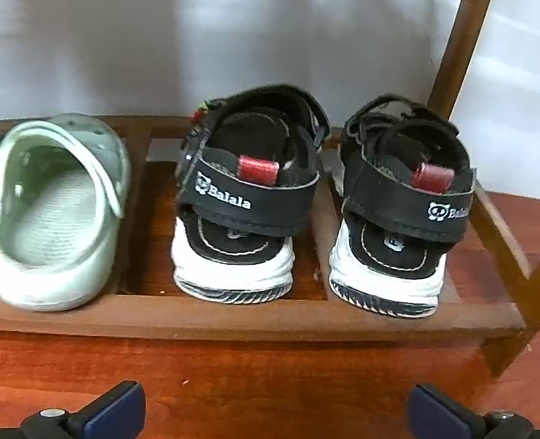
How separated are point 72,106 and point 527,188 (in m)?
0.504

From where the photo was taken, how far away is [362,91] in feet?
1.327

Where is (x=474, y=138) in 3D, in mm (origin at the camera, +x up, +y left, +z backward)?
(90, -213, -438)

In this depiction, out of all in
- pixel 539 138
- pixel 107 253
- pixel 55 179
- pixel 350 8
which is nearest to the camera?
pixel 107 253

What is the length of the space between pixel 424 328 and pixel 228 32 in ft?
0.907

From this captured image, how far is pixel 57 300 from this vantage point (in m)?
0.205

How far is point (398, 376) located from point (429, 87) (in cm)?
27.1

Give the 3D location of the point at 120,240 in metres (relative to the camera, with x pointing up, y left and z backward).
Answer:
(-0.011, 0.093, -0.272)

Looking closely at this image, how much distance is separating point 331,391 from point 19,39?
1.245 feet

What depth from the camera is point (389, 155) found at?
0.234 m

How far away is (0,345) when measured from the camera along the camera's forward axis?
0.254 meters

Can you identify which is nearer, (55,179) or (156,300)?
(156,300)

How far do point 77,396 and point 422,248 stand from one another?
21.9 cm

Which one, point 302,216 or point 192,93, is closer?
point 302,216

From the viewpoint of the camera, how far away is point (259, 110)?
252 millimetres

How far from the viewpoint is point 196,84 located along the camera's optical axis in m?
0.387

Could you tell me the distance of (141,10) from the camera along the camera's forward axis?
338mm

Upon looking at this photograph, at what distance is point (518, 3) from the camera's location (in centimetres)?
34.5

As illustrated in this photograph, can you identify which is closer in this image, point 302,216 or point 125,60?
point 302,216

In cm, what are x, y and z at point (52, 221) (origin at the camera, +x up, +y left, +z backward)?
(0.2, 12.3, -23.6)

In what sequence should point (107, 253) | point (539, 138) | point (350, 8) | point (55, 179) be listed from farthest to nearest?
point (539, 138) > point (350, 8) > point (55, 179) > point (107, 253)

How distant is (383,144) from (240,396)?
0.547 feet

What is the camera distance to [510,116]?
0.423 m
